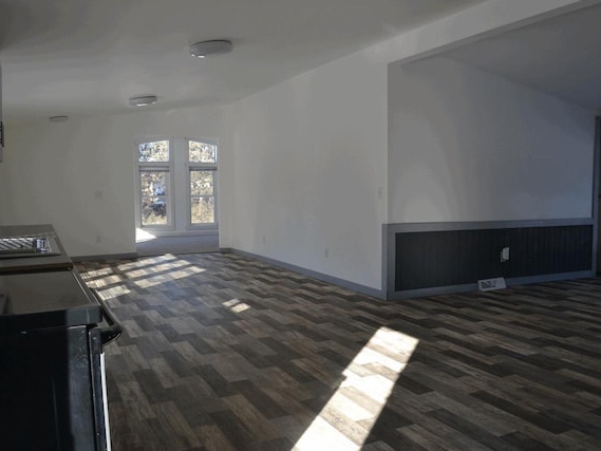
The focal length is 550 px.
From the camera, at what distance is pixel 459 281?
610 centimetres

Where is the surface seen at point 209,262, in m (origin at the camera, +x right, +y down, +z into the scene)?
(-1.38, 0.56, 8.45)

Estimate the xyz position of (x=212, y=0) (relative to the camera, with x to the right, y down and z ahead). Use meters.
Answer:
(-0.54, -1.40, 3.44)

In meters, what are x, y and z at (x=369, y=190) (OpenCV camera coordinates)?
(0.73, -0.37, 5.83)

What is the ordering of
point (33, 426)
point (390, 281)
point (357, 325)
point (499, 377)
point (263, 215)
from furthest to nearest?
point (263, 215), point (390, 281), point (357, 325), point (499, 377), point (33, 426)

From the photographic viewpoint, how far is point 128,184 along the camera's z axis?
8884mm

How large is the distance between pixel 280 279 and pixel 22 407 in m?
5.74

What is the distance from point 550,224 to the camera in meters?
6.85

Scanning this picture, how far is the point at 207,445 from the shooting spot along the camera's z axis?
2.53 metres

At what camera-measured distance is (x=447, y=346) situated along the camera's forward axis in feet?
13.3

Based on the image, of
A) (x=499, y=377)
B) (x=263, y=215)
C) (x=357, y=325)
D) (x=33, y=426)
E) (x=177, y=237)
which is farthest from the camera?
(x=177, y=237)

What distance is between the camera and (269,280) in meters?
6.83

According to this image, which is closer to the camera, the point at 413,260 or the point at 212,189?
the point at 413,260

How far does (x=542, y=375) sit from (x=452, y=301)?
216cm

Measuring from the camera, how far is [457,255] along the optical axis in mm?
6069

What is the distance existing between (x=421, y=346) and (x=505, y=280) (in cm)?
288

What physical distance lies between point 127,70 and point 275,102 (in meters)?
3.02

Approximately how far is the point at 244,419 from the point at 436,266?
3634 mm

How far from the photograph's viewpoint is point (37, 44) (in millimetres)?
3784

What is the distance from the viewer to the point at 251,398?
3.08 meters

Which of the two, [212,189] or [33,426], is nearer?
[33,426]

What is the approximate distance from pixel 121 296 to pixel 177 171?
7508 millimetres

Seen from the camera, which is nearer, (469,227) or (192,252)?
(469,227)
